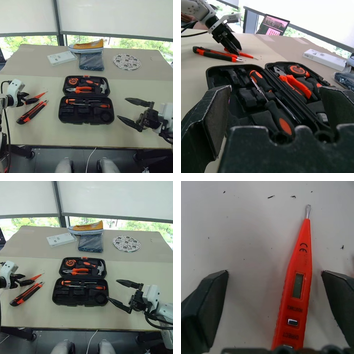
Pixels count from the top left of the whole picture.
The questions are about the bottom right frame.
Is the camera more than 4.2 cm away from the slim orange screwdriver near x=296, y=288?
yes
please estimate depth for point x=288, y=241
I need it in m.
0.11 m
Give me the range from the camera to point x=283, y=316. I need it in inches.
3 in
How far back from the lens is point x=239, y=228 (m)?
0.11 m
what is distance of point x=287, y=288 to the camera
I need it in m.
0.09 m
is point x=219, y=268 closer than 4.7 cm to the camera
no
